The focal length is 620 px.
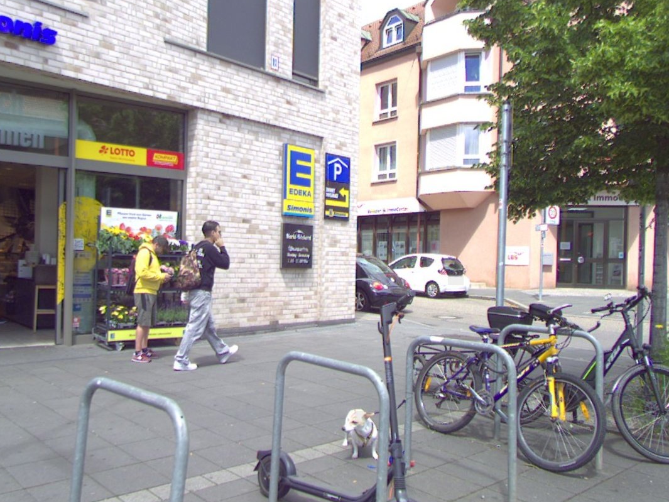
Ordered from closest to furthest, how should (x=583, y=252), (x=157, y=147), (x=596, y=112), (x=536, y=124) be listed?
(x=596, y=112)
(x=536, y=124)
(x=157, y=147)
(x=583, y=252)

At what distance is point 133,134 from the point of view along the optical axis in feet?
37.6

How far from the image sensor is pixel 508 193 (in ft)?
21.9

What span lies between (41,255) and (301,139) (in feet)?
16.9

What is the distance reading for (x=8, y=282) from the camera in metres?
11.6

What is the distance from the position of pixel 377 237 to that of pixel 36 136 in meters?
22.7

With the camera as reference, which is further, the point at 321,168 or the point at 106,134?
the point at 321,168

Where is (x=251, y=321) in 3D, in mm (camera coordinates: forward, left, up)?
(10830, 1461, -1202)

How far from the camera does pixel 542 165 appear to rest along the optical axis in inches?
292

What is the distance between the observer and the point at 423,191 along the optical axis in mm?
26133

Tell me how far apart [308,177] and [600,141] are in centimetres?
602

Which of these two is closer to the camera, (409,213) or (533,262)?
(533,262)

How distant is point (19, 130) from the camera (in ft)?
26.8

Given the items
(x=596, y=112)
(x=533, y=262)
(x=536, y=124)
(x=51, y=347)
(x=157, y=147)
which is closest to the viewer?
(x=596, y=112)

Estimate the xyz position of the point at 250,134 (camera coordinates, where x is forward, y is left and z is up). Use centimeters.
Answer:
(1074, 146, 195)

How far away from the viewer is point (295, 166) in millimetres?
11494

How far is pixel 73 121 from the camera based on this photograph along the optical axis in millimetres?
8651

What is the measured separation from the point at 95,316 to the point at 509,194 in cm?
607

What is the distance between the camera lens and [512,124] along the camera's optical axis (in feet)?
22.2

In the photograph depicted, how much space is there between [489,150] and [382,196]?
21535mm

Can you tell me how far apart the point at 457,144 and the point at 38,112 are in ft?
62.3

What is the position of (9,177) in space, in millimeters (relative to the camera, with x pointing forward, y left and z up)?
(13930, 7678, 1688)

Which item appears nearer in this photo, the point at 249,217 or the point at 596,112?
the point at 596,112
